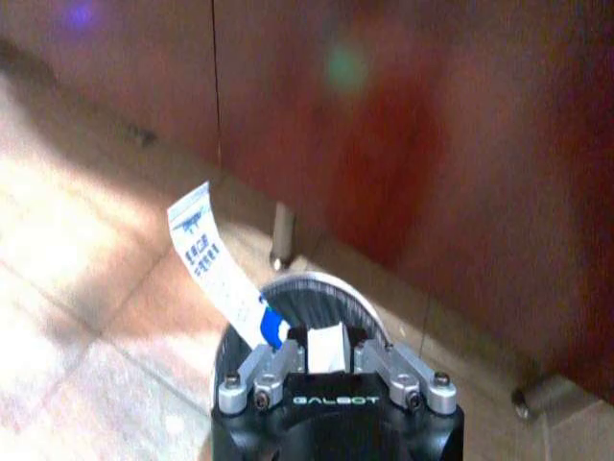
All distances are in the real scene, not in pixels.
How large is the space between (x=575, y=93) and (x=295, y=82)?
0.340 meters

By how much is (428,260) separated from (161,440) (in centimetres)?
52.3

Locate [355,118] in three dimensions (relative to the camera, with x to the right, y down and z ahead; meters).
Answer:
(0.068, -0.131, 0.460)

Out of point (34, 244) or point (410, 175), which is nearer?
point (410, 175)

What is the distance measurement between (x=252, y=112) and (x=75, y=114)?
0.734 metres

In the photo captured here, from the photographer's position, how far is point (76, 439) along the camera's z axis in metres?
0.532

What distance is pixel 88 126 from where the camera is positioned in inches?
36.06

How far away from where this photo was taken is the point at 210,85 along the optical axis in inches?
21.19

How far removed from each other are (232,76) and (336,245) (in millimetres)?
432

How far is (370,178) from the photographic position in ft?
1.636

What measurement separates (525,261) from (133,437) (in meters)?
0.675

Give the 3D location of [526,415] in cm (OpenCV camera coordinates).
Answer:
(46.9, 28.9, 67.1)

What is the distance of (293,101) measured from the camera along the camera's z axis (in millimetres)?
489

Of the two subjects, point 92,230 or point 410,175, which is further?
point 92,230

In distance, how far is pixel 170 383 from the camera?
60.1 cm

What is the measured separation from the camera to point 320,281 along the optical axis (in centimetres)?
43.4

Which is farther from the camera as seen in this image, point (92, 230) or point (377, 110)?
point (92, 230)

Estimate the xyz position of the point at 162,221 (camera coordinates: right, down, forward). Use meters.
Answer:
(-0.371, -0.030, 0.786)

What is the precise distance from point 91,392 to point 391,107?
25.12 inches

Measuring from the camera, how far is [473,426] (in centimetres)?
65.2

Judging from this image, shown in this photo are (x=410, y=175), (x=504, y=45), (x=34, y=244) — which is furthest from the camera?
(x=34, y=244)

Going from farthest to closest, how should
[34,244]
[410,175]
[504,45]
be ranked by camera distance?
[34,244], [410,175], [504,45]

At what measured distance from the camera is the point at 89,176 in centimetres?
82.3
